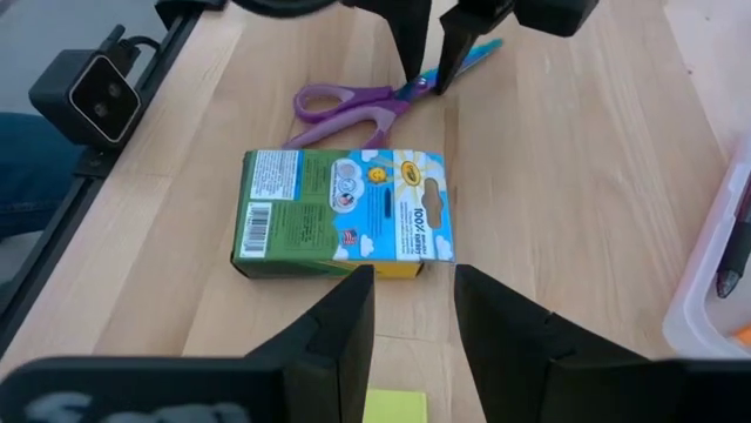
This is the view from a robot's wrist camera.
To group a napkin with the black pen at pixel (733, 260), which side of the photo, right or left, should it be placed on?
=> right
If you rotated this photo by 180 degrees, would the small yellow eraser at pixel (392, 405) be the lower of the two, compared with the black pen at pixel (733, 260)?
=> no
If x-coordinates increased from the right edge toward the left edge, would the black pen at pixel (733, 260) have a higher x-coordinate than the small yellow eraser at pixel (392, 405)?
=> no
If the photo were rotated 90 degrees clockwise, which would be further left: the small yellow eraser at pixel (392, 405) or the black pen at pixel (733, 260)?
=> the small yellow eraser
